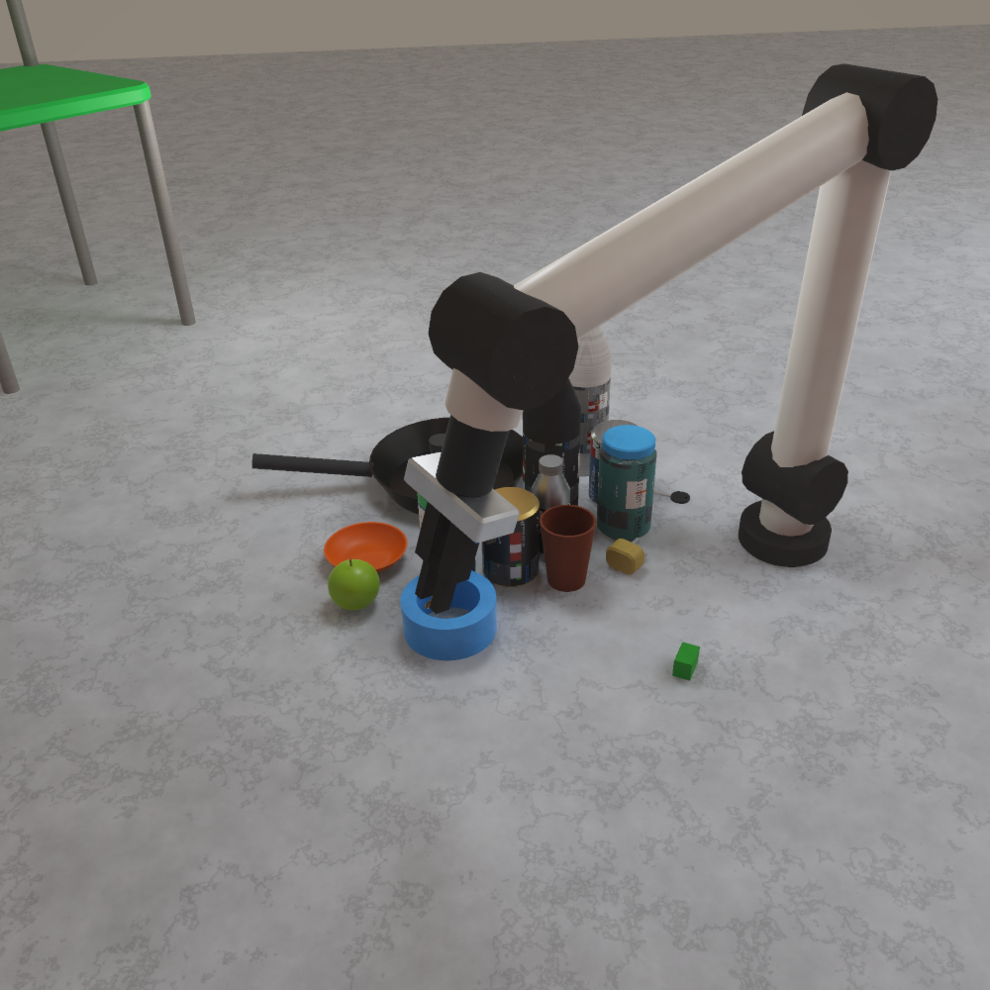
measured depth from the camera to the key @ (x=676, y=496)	1.36 meters
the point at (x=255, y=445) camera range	1.51 meters
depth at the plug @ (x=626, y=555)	1.20 meters
